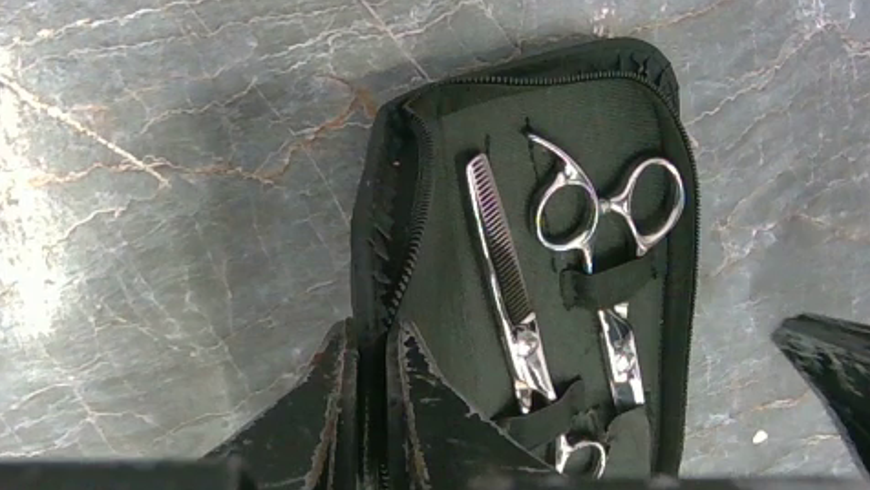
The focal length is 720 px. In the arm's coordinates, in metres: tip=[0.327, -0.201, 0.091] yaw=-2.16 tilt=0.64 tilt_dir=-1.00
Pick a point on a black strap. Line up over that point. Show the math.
Black strap: pixel (615, 286)
Spot straight below the gripper: (303, 234)
Offset right in the picture ≈ 0.110 m
Offset up in the picture ≈ -0.028 m
Picture right, in the arm's axes = (cos(yaw), sin(yaw)) = (cos(-2.16), sin(-2.16)) = (-0.556, -0.831)
Picture up, in the arm's axes = (-sin(yaw), cos(yaw)) = (0.831, -0.556)
Move = offset right × picture right + offset up × picture up = 0.110 × (-0.556, -0.831) + (-0.028) × (0.831, -0.556) = (-0.084, -0.076) m
Target = tip + move = (0.327, -0.201) + (-0.084, -0.076) = (0.243, -0.277) m
Length of the move = √((-0.084)² + (-0.076)²) = 0.113 m
Already lined up (within 0.02 m)? 0.113 ≥ 0.02, so no
